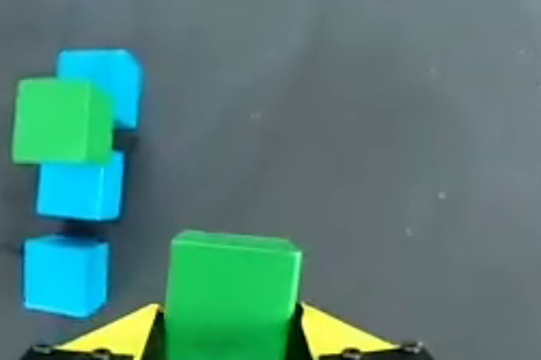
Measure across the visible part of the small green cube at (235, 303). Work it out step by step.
Physical span ≈ 3.0 cm
Endpoints: (167, 298), (296, 309)
Span in the image = sqrt((296 - 167)^2 + (309 - 298)^2) = 129 px
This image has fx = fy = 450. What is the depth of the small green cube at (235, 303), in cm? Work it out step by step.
Distance from the camera = focal length * physical span / span in the image = 450 * 3.0 / 129 = 10.5 cm
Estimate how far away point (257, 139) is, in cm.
21.1
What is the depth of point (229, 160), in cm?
21.1
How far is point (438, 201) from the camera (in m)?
0.202
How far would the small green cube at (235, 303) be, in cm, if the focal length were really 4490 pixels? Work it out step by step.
Distance from the camera = focal length * physical span / span in the image = 4490 * 3.0 / 129 = 104.4 cm
